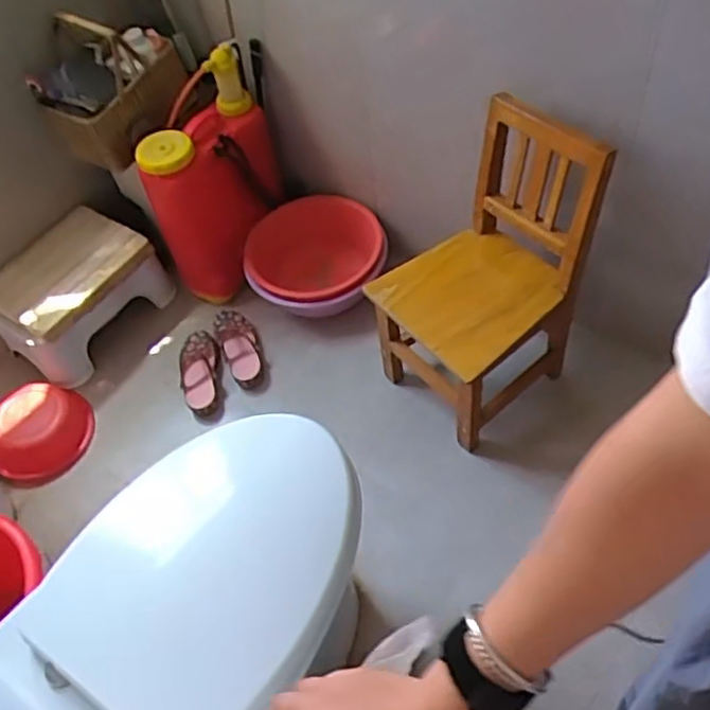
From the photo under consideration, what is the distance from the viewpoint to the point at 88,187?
173.0 cm

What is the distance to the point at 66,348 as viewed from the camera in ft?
5.707

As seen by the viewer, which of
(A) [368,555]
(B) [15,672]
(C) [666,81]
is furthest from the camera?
(A) [368,555]

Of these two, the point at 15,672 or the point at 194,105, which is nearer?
the point at 15,672

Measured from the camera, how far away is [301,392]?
5.260 ft

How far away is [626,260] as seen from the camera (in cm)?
141.0

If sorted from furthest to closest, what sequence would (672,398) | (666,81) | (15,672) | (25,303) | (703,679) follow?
1. (25,303)
2. (666,81)
3. (15,672)
4. (703,679)
5. (672,398)

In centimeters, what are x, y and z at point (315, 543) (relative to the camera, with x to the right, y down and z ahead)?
(-6.3, 29.6, 110.1)

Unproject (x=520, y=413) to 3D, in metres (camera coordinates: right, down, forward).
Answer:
(0.366, 0.130, 1.542)

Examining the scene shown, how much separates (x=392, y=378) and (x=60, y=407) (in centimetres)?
77.5

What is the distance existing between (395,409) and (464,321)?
33.9cm

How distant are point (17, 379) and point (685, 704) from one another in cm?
165.1

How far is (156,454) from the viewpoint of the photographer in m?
1.604

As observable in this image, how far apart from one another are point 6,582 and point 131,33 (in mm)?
1221

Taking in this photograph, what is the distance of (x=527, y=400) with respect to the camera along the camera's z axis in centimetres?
154.7

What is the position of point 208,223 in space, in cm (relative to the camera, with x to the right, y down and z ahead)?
(-36.7, -33.0, 174.9)

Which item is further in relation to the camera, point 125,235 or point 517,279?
point 125,235

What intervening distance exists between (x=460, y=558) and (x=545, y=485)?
22.5 cm

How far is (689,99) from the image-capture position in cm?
120.4

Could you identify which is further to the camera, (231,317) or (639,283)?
(231,317)

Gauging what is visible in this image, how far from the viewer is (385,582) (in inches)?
52.81

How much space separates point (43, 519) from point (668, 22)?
1558 millimetres

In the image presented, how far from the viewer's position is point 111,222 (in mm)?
1765
